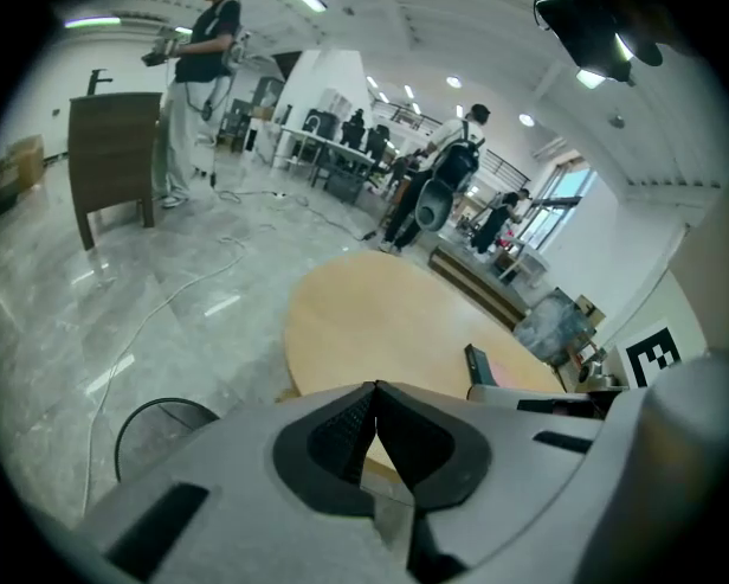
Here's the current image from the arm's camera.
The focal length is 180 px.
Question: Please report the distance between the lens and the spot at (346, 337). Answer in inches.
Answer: Approximately 9.0in

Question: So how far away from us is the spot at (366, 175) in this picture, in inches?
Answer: Approximately 99.4in

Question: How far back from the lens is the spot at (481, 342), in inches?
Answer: Approximately 14.4in

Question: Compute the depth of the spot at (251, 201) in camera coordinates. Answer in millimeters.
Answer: Approximately 1366mm

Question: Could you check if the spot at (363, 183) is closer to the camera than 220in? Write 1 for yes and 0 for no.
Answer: 1

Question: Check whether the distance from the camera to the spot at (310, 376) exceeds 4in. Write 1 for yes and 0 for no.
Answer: 1

